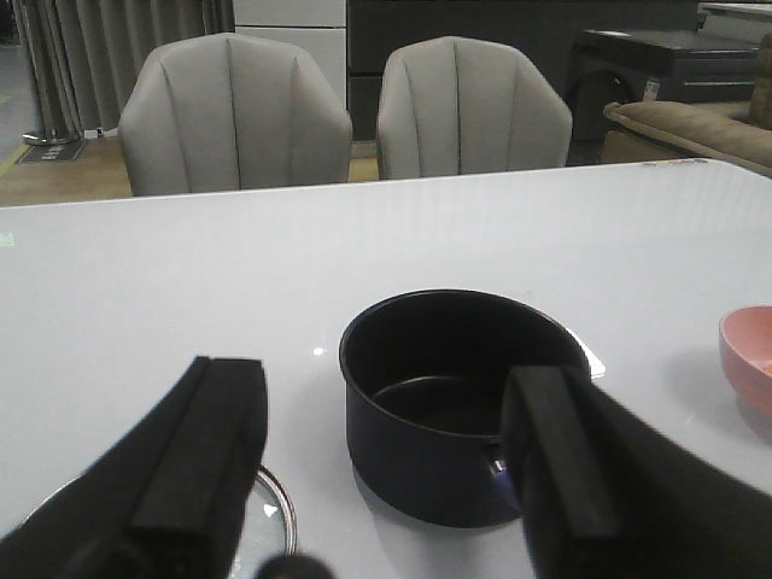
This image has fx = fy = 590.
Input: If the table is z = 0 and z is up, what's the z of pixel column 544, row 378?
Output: 26.0 centimeters
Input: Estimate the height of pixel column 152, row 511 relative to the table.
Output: 26.5 centimeters
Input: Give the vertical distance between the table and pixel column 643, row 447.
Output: 26.6 centimeters
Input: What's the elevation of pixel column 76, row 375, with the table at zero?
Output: 0.0 centimeters
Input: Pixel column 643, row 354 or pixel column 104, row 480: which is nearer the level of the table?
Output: pixel column 643, row 354
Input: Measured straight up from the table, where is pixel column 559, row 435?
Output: 26.0 centimeters
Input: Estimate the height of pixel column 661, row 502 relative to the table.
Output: 26.7 centimeters
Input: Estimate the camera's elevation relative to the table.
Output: 32.7 centimeters
